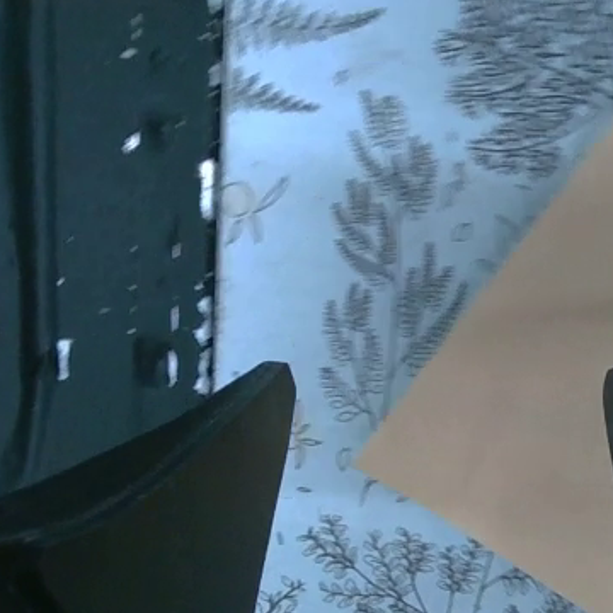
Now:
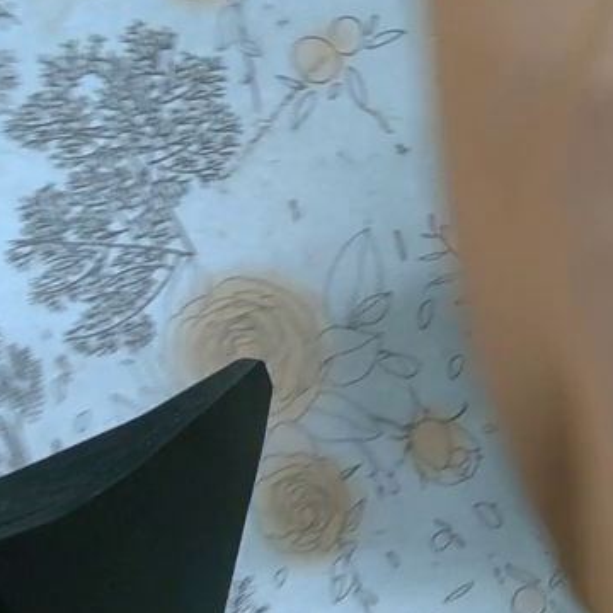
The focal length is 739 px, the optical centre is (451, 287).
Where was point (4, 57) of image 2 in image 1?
out of view
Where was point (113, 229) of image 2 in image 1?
[551, 49]
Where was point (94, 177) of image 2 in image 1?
out of view
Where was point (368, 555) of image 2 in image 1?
out of view
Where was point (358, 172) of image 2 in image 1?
out of view
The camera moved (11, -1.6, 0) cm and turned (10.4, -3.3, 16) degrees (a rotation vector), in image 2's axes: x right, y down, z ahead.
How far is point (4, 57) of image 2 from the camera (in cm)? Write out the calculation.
Match in image 1: out of view, so can't triangulate
Depth: about 18.9 cm
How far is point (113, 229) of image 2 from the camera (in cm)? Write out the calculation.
Match in image 1: (551, 49)
Lens distortion: small
Corrected for the turn = (551, 49) rotated by (-10.4, 3.3, -16) degrees = (540, 164)
Shift in x = 540 - 113 = 427 px
Pixels from centre = 540 - 451 = 89 px
Depth = (focal length * move right - pixels from centre * move ahead) / shift = (739 * 11 - 89 * 0) / 427 = (8129 - 0) / 427 = 8129 / 427 = 19.0 cm
